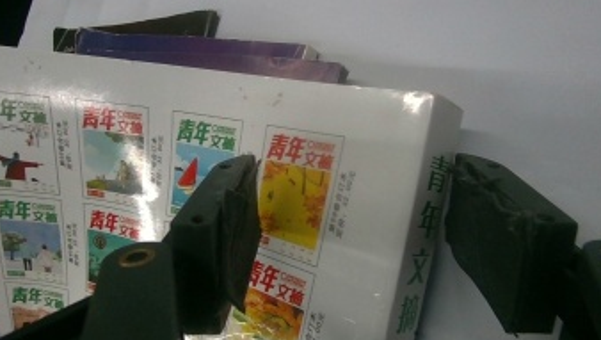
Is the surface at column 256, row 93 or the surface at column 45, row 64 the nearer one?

That's the surface at column 256, row 93.

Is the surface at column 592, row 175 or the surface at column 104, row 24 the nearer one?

That's the surface at column 592, row 175.

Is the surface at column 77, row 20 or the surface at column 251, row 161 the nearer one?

That's the surface at column 251, row 161.

